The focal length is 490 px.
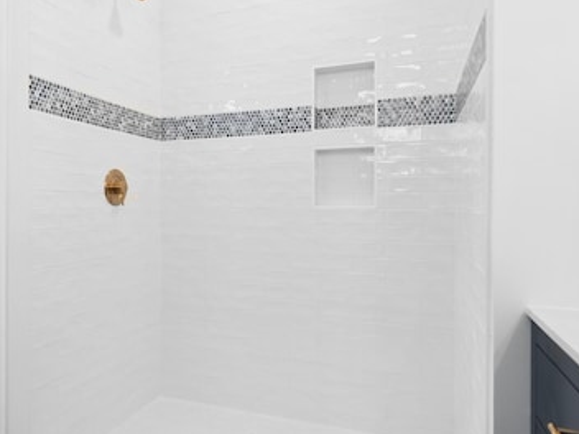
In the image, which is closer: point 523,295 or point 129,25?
point 523,295

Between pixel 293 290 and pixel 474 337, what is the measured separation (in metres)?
1.07

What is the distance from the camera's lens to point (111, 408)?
2.25 m

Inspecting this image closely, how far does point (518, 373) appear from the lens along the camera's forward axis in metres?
1.18

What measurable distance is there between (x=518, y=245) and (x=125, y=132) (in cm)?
179

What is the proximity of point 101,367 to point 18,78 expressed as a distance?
1.31m

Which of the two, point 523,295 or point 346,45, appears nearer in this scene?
point 523,295

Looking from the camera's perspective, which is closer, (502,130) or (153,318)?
(502,130)

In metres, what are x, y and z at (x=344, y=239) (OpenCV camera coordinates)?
(0.24, 0.10, 2.43)

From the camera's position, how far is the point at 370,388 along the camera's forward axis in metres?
2.43

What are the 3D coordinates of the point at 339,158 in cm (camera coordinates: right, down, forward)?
(23, -29, 246)

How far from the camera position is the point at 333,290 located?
2449 mm

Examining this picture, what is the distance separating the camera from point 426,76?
2283mm

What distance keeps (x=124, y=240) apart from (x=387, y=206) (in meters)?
1.25

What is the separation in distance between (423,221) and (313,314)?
0.67 meters

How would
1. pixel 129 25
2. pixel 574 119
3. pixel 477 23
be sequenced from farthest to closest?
pixel 129 25
pixel 477 23
pixel 574 119

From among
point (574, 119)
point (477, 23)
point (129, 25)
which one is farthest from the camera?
point (129, 25)

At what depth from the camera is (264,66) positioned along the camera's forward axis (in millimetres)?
2478

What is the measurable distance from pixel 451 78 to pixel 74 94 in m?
1.61

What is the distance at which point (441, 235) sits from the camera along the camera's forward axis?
2309 mm

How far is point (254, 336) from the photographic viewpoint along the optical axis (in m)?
2.55

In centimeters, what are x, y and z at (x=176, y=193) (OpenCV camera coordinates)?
(-62, -13, 264)

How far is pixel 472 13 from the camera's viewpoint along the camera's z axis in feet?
5.23
